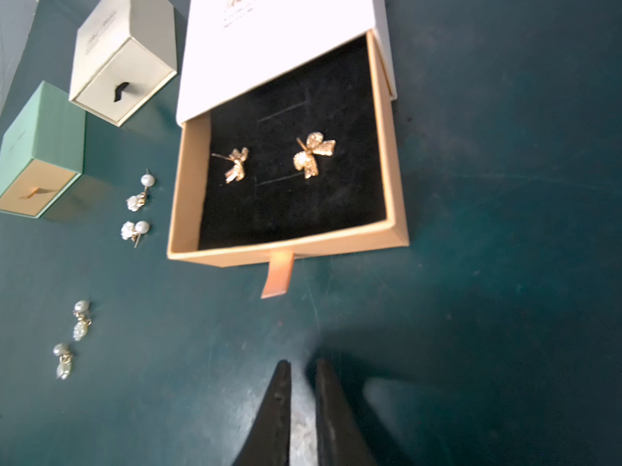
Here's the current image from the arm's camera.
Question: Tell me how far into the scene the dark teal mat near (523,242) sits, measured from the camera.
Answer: 8.6 cm

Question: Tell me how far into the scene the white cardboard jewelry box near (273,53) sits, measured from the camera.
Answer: 10.2 cm

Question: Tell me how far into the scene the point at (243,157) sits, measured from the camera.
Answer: 11.6 cm

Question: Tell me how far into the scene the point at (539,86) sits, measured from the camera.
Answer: 9.3 cm

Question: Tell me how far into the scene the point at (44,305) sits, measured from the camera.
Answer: 21.6 cm

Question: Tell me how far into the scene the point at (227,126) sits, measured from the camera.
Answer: 12.4 cm

